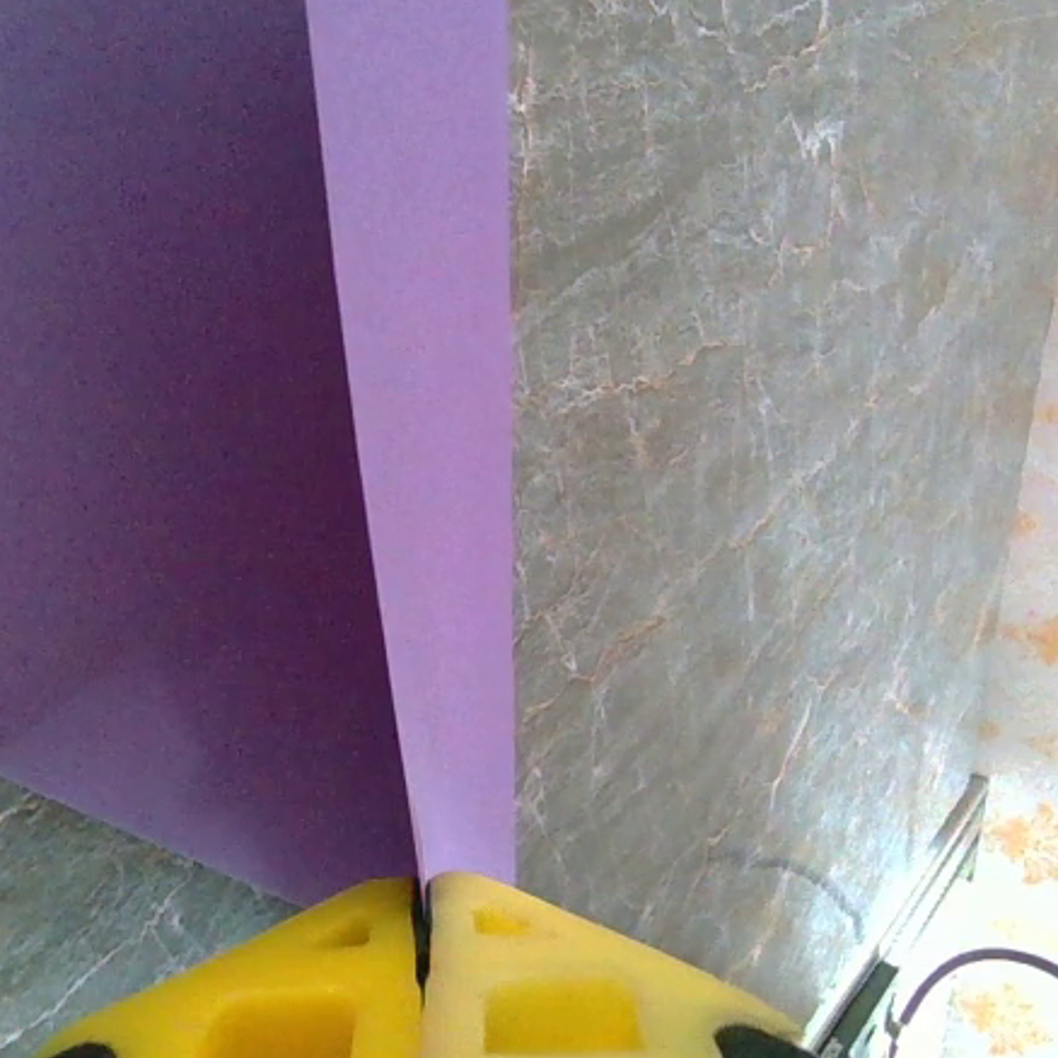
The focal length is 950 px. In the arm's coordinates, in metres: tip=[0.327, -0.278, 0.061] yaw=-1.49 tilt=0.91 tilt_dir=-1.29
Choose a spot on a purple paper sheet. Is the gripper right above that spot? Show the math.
Purple paper sheet: pixel (88, 163)
Spot straight below the gripper: (164, 779)
Gap right in the picture ~ -0.017 m
Gap up in the picture ~ 0.071 m
Picture right, in the arm's axes = (cos(yaw), sin(yaw)) = (cos(-1.49), sin(-1.49)) = (0.081, -0.997)
Picture up, in the arm's axes = (-sin(yaw), cos(yaw)) = (0.997, 0.081)
Move = gap right * picture right + gap up * picture up = -0.017 * (0.081, -0.997) + 0.071 * (0.997, 0.081) = (0.069, 0.023) m
Goal = tip + move = (0.327, -0.278) + (0.069, 0.023) = (0.396, -0.255) m
Distance to move = sqrt(0.069**2 + 0.023**2) = 0.073 m
Lined up (within 0.02 m)? 0.073 >= 0.02, so no
